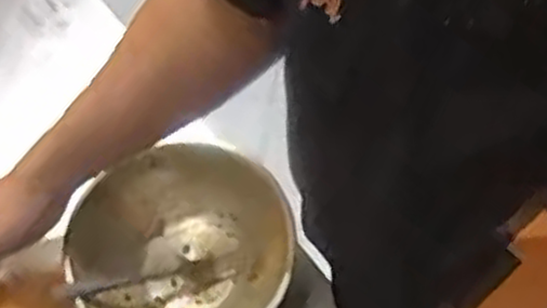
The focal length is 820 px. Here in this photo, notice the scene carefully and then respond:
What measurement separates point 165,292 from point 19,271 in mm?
132

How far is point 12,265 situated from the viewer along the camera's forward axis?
2.309ft

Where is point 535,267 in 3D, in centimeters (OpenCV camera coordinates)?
(8.3, 3.6, 25.3)

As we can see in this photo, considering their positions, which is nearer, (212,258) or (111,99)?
(111,99)

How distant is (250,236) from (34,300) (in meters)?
0.201

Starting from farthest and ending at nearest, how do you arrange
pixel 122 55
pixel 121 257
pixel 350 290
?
pixel 121 257, pixel 122 55, pixel 350 290

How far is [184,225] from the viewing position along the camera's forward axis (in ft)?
2.562

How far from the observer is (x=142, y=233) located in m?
0.768

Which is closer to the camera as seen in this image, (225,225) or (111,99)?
(111,99)

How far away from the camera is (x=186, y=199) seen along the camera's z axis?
0.779 metres

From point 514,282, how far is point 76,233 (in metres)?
0.542

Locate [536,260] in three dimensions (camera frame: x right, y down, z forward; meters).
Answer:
(0.082, 0.033, 0.250)

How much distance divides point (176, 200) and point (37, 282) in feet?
0.484

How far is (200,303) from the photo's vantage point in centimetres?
75.7

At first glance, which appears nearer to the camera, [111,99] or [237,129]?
[111,99]

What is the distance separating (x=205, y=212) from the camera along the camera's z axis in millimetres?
777

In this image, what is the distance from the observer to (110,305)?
0.746 meters

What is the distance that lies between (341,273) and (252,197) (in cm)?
30.2

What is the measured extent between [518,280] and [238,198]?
529 mm

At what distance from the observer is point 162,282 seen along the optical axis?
764 mm

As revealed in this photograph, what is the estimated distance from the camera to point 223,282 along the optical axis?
761mm

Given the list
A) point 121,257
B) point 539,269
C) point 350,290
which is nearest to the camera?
point 539,269

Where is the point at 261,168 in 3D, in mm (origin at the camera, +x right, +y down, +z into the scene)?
(-12, 14, 784)
